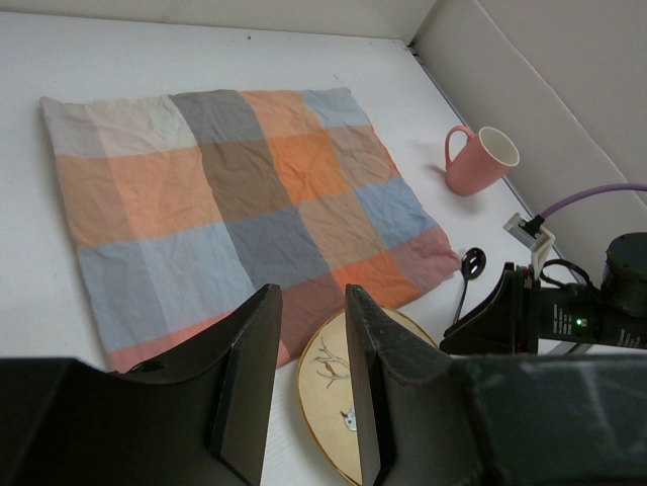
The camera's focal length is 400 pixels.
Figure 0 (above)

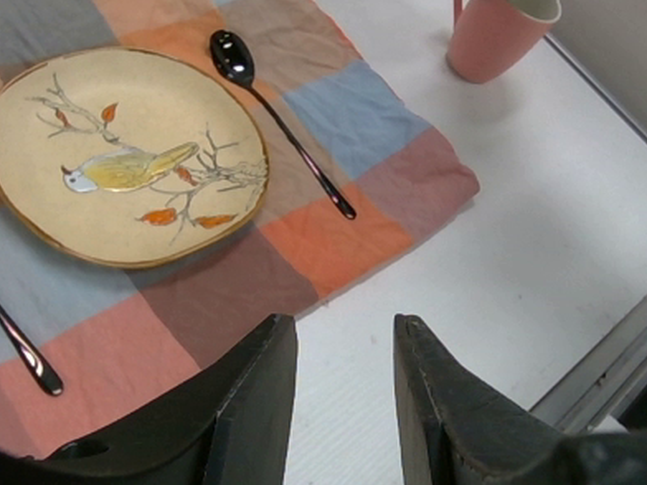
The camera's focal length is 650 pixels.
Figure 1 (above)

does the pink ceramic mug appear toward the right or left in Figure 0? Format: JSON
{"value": "right"}
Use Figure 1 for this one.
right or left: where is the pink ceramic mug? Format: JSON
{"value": "right"}
